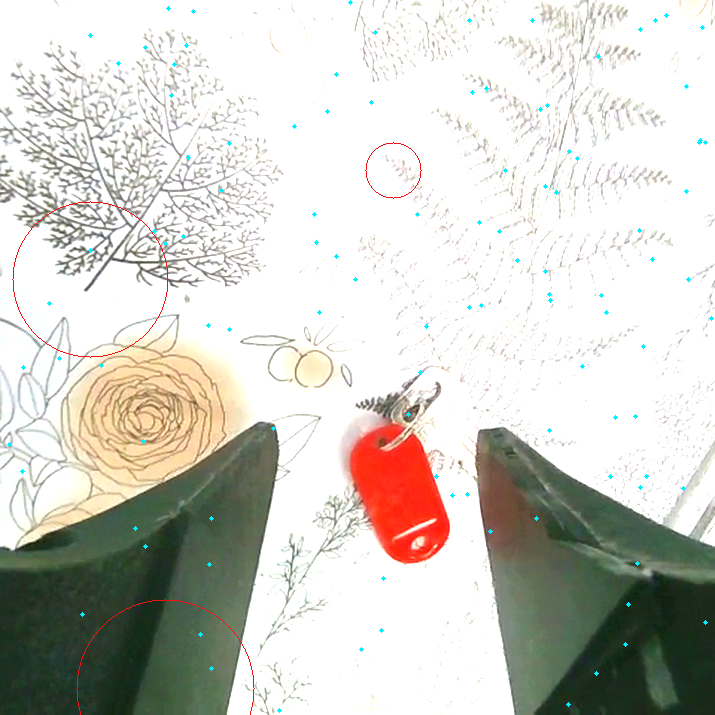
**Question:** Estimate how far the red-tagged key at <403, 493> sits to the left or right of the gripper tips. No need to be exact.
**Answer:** 8mm right

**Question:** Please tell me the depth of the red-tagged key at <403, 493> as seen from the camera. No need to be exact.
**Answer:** ~169mm

